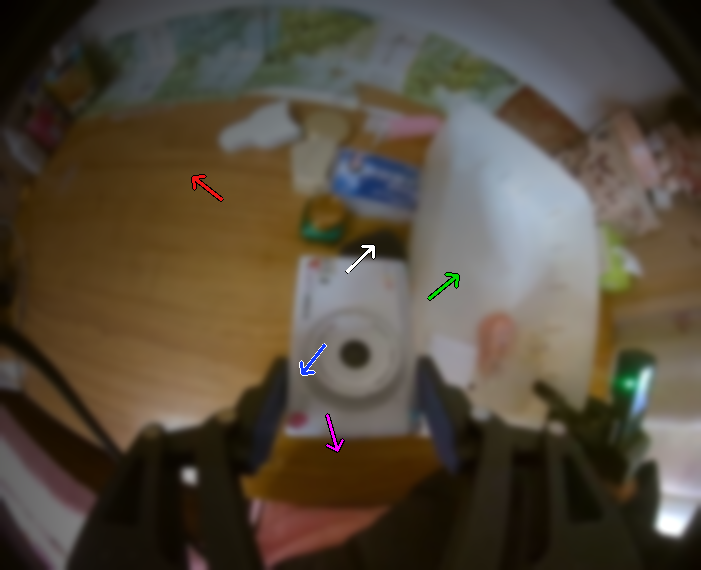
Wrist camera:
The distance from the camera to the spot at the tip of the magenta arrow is 22.8 cm.
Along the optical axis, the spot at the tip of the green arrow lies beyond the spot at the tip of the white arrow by 3.7 cm.
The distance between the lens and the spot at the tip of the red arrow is 23.1 cm.
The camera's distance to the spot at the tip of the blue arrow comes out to 10.5 cm.
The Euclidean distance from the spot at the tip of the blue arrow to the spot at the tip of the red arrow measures 24.9 cm.
